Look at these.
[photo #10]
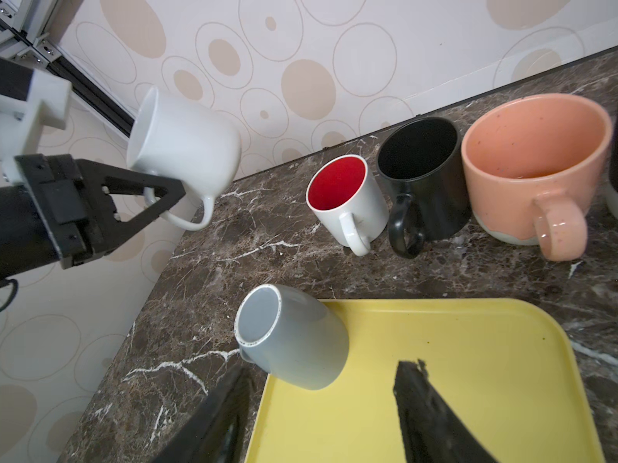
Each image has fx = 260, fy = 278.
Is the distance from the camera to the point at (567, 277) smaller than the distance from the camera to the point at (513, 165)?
Yep.
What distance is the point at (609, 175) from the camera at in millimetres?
Approx. 192 millimeters.
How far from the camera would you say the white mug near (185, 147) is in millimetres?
Approx. 244 millimeters.
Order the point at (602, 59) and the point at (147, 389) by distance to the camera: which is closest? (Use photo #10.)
The point at (602, 59).
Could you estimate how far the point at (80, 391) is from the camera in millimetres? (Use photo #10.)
Approx. 533 millimeters.
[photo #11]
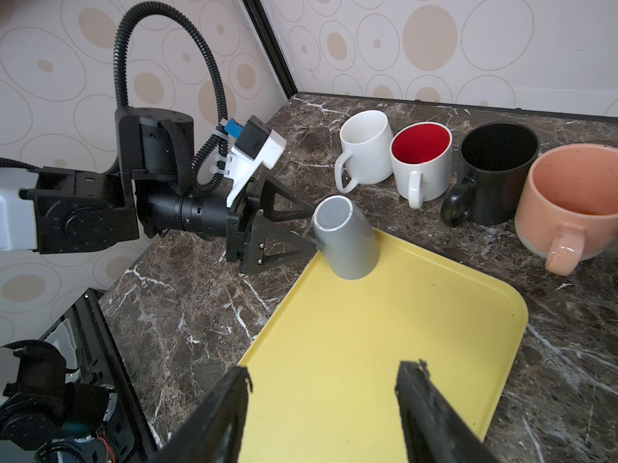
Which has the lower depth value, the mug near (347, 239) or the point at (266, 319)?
The mug near (347, 239).
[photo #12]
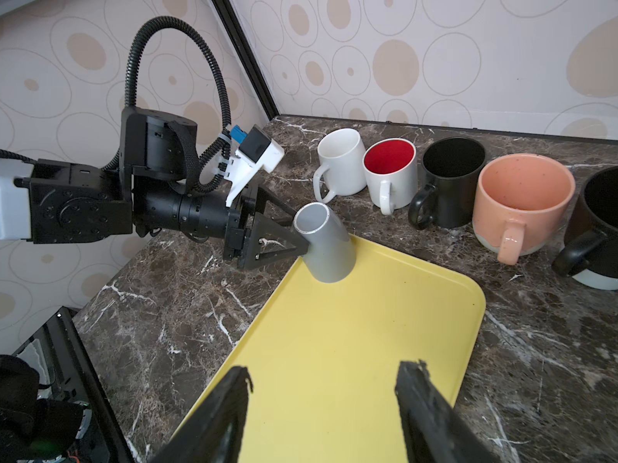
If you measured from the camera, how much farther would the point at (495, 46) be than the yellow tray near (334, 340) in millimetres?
Approx. 63 millimeters.
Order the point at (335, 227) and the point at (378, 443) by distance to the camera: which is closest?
The point at (378, 443).
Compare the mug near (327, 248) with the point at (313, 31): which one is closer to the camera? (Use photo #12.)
The mug near (327, 248).
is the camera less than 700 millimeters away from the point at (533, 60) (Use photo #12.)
Yep.
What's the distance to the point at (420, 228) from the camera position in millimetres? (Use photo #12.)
Approx. 375 millimeters.
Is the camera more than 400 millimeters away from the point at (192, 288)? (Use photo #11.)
Yep.
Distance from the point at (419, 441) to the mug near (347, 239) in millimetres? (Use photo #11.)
Approx. 247 millimeters.
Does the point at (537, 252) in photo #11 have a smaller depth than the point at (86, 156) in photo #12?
Yep.
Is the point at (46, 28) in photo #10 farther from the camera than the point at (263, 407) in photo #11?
Yep.
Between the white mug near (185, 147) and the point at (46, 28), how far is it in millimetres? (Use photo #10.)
Approx. 514 millimeters.
